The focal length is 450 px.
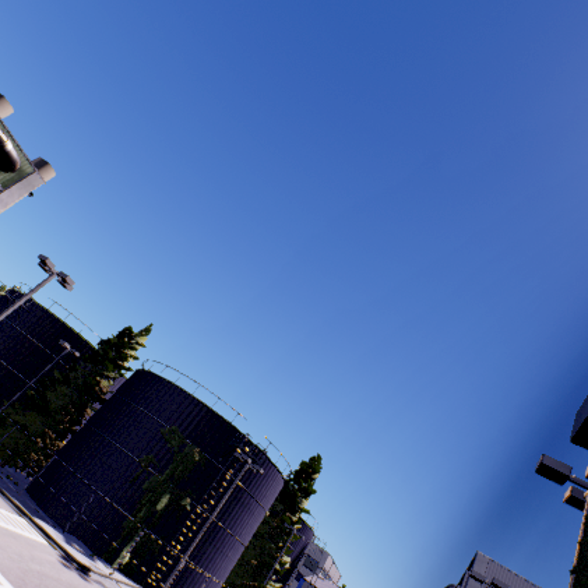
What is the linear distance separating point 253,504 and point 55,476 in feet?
51.8

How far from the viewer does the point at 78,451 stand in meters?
39.1

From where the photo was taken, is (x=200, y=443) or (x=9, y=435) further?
(x=9, y=435)

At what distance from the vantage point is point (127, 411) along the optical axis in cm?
4021

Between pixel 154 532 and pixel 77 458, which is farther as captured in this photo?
pixel 77 458

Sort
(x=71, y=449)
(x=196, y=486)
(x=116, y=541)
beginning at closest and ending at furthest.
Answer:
1. (x=116, y=541)
2. (x=196, y=486)
3. (x=71, y=449)

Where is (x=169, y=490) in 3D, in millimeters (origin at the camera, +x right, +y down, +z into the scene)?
(-9036, 14693, 36175)

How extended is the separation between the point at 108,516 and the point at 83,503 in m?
2.18

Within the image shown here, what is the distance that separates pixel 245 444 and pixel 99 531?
11731 millimetres

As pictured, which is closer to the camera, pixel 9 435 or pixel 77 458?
pixel 77 458

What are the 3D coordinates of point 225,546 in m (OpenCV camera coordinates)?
(-5.17, 20.35, 38.72)

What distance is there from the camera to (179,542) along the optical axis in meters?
36.0

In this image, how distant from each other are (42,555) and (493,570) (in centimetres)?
3135

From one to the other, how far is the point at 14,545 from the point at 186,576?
647 inches

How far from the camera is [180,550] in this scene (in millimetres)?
36041

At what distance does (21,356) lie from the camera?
47824 millimetres

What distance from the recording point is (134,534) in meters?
35.0

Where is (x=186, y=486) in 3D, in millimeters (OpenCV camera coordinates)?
(-7989, 14779, 37015)

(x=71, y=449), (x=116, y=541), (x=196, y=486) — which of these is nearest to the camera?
(x=116, y=541)

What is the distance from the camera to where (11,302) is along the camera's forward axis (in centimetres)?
5134

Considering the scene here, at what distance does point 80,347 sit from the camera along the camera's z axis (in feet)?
164

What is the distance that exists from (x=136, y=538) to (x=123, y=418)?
10.7 metres

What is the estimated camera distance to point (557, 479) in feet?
33.7
